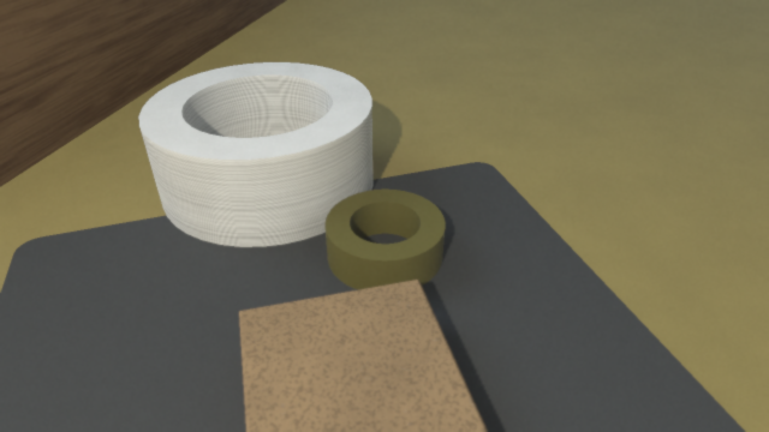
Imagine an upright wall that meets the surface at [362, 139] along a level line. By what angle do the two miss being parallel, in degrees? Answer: 0
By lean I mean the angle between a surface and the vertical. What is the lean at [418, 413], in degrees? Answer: 90
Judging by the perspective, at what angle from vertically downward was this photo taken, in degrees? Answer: 54
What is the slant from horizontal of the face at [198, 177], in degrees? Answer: 90
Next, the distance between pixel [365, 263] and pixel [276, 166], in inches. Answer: 2
